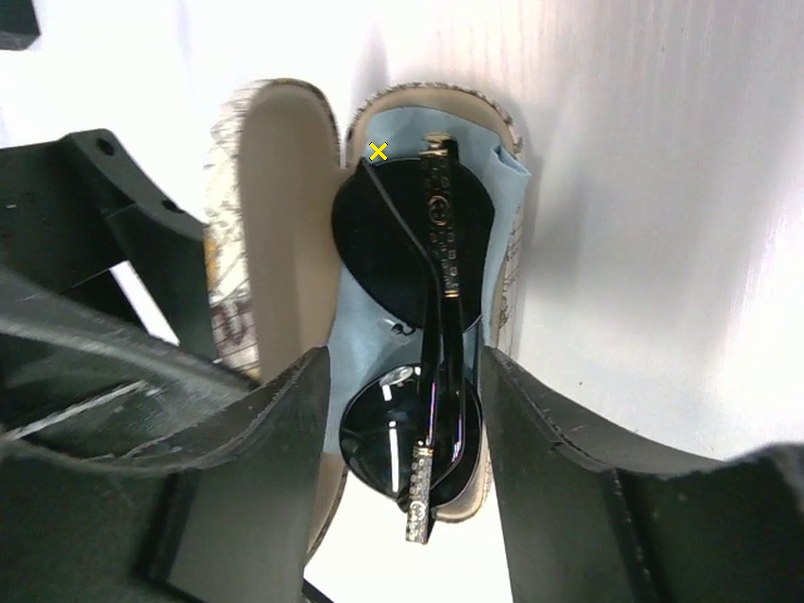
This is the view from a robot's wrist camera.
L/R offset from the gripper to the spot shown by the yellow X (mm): left by 8
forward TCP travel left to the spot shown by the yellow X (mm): 48
